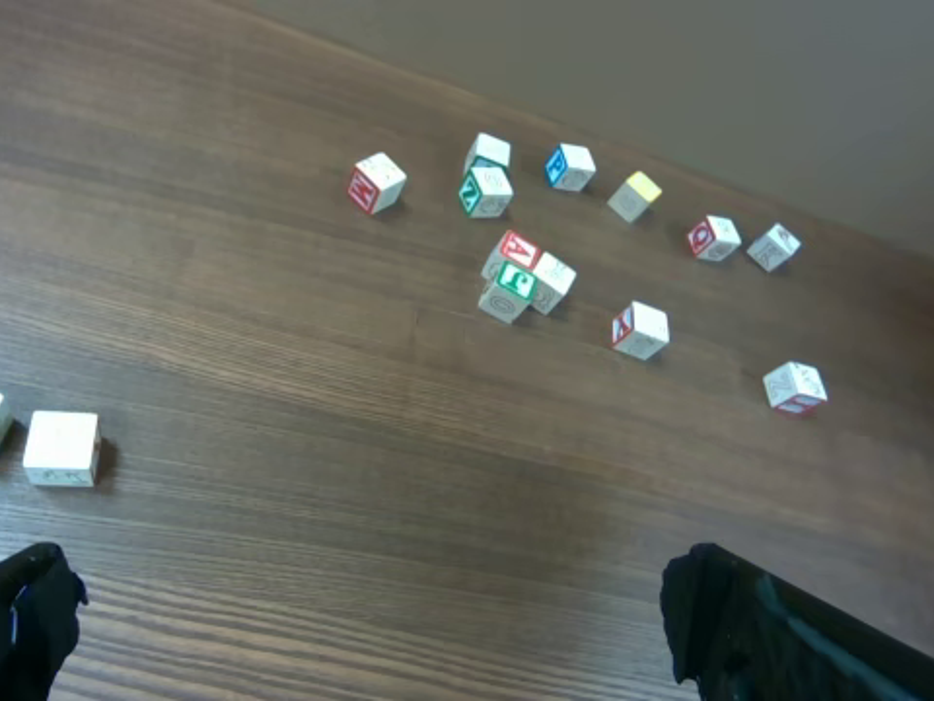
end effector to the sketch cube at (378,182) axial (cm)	41
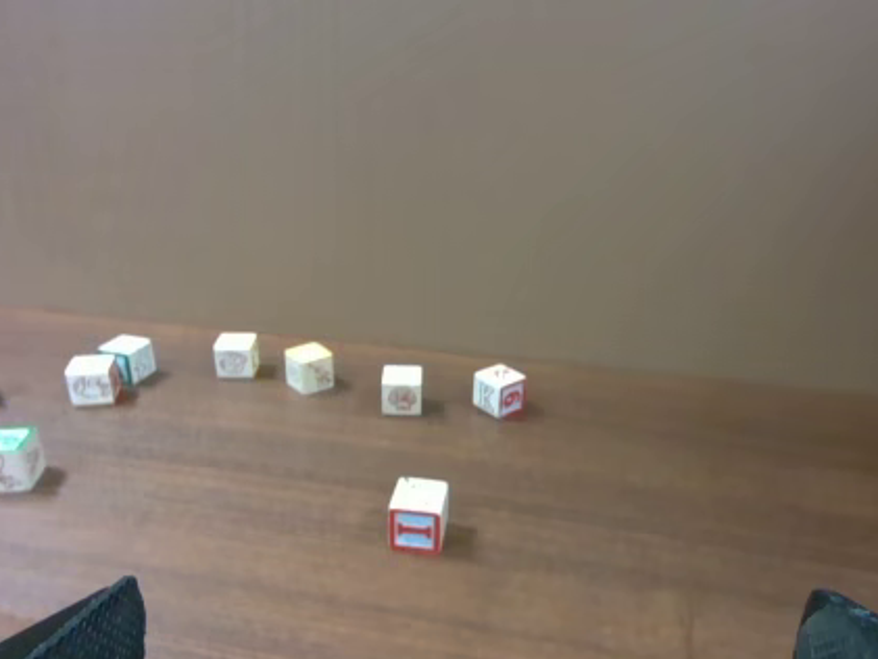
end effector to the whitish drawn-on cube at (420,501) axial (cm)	24
